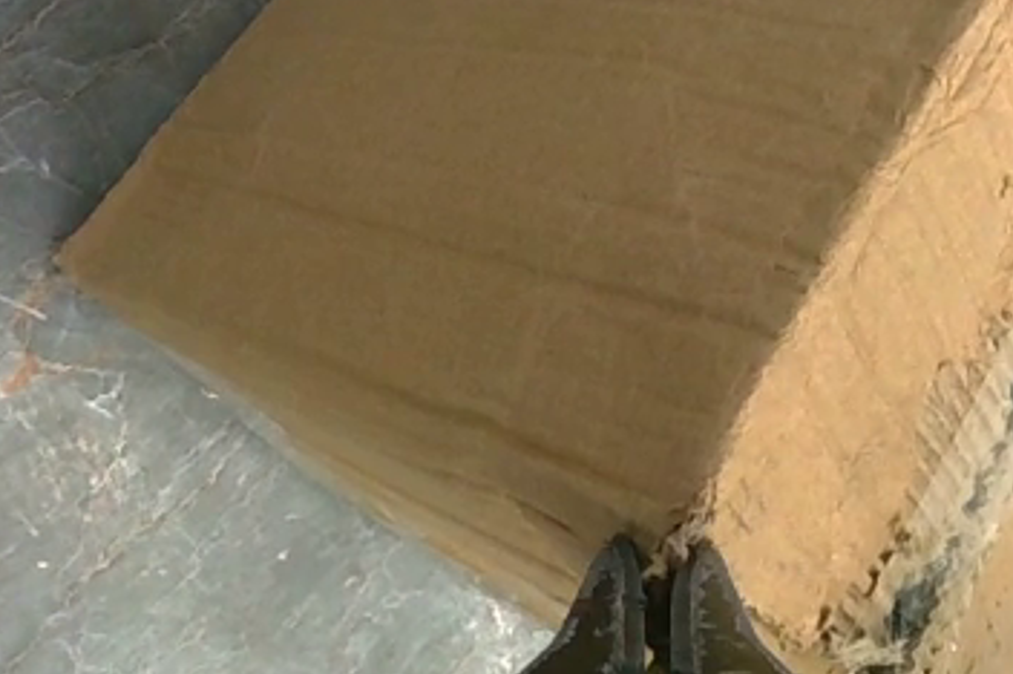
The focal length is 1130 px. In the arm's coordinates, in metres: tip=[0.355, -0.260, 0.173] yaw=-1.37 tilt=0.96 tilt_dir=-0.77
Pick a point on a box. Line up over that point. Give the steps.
Box: pixel (752, 154)
Spot straight below the gripper: (410, 464)
Error right in the image ≈ 0.031 m
Error up in the image ≈ 0.050 m
Image right, in the arm's axes = (cos(yaw), sin(yaw)) = (cos(-1.37), sin(-1.37)) = (0.199, -0.980)
Image up, in the arm's axes = (-sin(yaw), cos(yaw)) = (0.980, 0.199)
Move = error right × image right + error up × image up = 0.031 × (0.199, -0.980) + 0.050 × (0.980, 0.199) = (0.055, -0.020) m
New position = tip + move = (0.355, -0.260) + (0.055, -0.020) = (0.410, -0.280) m
Distance to move = √(0.055² + (-0.020)²) = 0.059 m
Lined up to begin with (within 0.02 m)? 0.059 ≥ 0.02, so no
